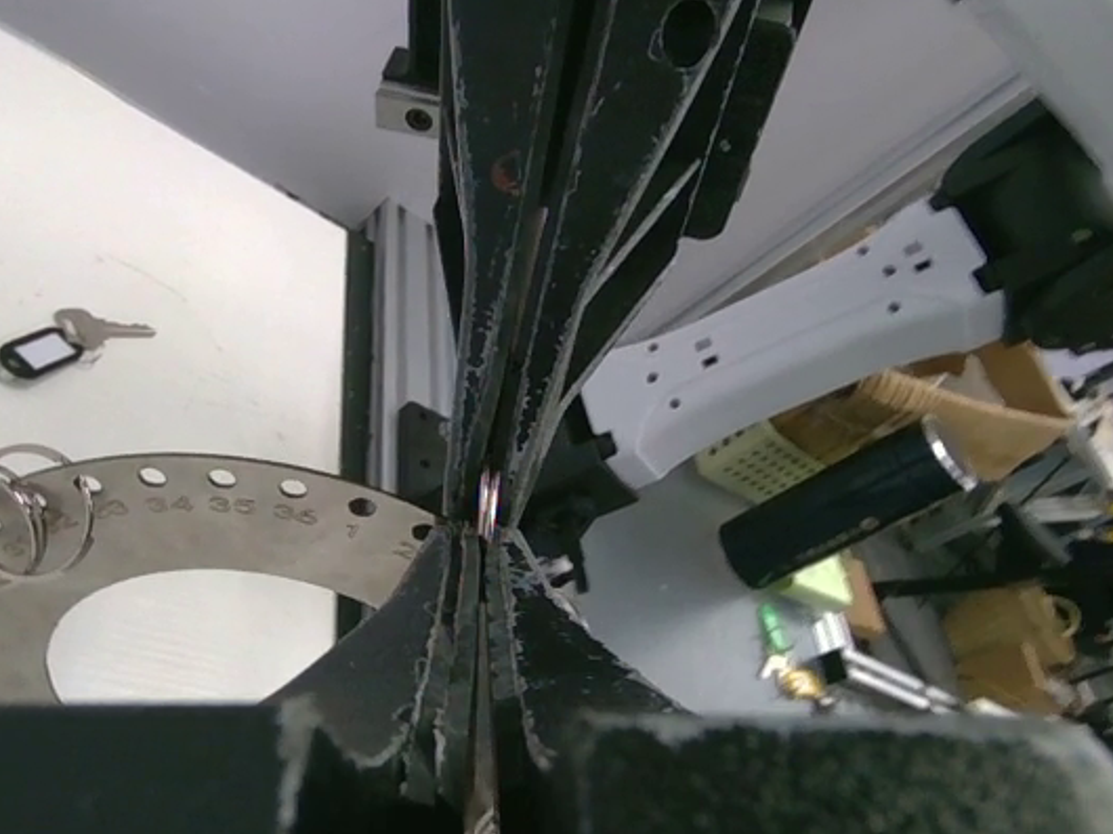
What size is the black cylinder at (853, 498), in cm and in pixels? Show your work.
True size ≈ 21.0 cm
Endpoints: (727, 559), (952, 451)
Size in the image = √((952 − 727)² + (559 − 451)²) = 250 px
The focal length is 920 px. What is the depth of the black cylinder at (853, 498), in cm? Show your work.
Depth = focal length × true size / size in the image = 920 × 21.0 / 250 = 77.3 cm
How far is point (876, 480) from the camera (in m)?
0.75
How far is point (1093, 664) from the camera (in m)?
3.71
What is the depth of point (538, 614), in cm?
10.1
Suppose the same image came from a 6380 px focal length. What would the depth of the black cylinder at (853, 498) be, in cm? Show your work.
Depth = focal length × true size / size in the image = 6380 × 21.0 / 250 = 535.9 cm
